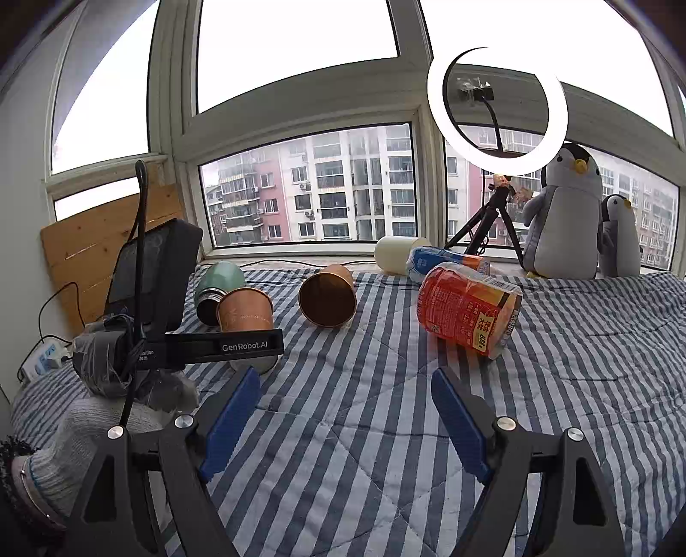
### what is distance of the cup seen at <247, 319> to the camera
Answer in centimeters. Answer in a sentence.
The cup seen at <247, 319> appears at a camera distance of 26.8 centimeters.

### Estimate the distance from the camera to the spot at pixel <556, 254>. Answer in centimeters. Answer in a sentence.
Measured from the camera, the spot at pixel <556, 254> is 38.5 centimeters away.

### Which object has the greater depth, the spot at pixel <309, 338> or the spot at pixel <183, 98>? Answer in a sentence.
Of the spot at pixel <309, 338> and the spot at pixel <183, 98>, the one with the larger depth is the spot at pixel <183, 98>.

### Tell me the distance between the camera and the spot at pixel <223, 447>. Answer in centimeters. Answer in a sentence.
Measured from the camera, the spot at pixel <223, 447> is 7.1 centimeters away.

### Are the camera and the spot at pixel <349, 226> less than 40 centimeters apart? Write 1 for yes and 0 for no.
0

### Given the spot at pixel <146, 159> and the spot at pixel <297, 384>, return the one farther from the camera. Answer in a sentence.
Comparing the spot at pixel <297, 384> and the spot at pixel <146, 159>, the more distant object is the spot at pixel <146, 159>.

